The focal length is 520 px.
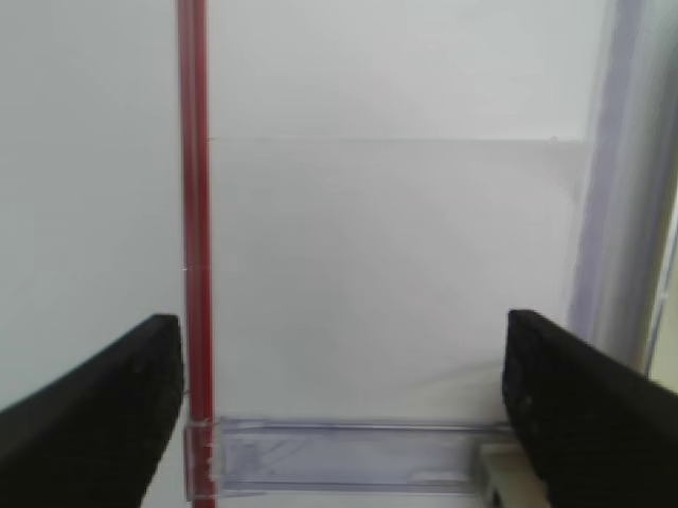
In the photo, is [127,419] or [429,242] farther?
[429,242]

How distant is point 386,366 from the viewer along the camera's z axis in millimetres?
235

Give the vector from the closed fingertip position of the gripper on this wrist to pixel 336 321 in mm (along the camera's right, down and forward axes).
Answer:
(-3, 13, 109)

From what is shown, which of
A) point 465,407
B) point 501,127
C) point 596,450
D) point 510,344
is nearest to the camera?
point 596,450

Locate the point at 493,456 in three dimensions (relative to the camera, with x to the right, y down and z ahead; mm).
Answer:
(68, 101, 233)

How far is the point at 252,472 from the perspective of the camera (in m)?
0.250

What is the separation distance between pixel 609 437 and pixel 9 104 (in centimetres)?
23.2

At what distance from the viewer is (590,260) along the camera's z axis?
0.221m

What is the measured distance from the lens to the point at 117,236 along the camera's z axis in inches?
8.75

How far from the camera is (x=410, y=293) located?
226mm

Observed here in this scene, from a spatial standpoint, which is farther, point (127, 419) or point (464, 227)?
point (464, 227)

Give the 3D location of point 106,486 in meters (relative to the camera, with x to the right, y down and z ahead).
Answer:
(-0.038, 0.042, 0.086)

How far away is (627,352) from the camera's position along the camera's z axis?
229 millimetres

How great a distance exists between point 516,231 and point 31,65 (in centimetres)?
20.6

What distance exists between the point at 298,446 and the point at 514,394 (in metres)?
0.158

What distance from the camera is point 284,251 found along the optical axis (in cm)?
22.3

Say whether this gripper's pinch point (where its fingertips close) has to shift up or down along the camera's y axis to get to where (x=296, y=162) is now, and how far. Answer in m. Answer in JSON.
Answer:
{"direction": "up", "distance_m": 0.056}

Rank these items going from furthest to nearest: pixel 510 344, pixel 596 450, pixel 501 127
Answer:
pixel 501 127
pixel 510 344
pixel 596 450

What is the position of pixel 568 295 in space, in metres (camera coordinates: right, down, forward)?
(0.098, 0.028, 0.225)

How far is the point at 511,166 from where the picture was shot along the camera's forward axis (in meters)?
0.212

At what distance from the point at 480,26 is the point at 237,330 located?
0.161 metres

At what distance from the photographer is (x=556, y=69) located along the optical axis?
0.662 ft

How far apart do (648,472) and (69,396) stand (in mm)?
84

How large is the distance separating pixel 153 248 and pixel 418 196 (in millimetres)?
115

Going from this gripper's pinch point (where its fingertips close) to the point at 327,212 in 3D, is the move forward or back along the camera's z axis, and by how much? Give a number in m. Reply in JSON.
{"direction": "forward", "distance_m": 0.097}

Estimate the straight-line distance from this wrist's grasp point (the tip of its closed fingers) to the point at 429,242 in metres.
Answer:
0.108

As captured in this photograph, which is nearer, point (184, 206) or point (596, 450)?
point (596, 450)
